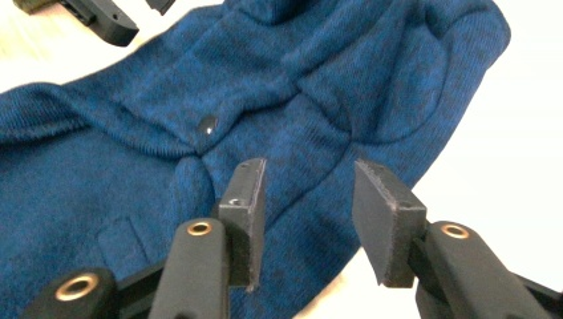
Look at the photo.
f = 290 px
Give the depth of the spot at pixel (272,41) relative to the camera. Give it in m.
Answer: 0.183 meters
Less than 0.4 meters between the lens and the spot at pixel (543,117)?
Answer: Yes
